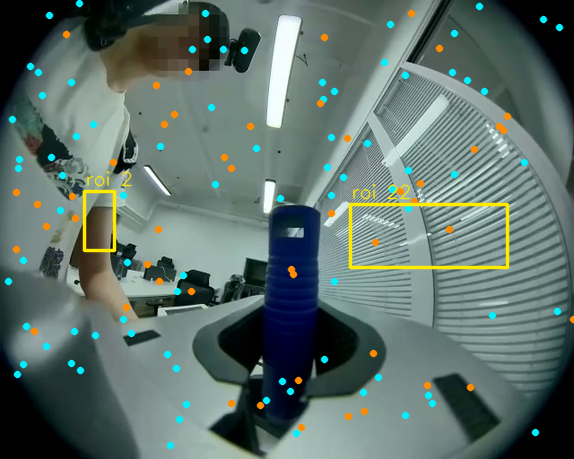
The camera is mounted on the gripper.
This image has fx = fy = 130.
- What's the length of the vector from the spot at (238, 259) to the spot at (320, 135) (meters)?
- Approx. 4.16 m.
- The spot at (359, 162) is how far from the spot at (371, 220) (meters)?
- Approx. 0.56 m.
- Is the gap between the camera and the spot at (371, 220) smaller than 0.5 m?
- Nope.
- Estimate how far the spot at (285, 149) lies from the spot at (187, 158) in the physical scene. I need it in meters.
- Approx. 2.70 m.
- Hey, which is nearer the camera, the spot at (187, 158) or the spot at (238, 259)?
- The spot at (187, 158).
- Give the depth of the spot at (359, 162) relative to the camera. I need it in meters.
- Approx. 0.98 m.
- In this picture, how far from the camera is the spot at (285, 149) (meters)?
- Approx. 2.75 m.
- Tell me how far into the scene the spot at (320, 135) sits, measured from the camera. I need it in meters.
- Approx. 2.35 m.
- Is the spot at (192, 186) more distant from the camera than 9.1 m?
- Nope.
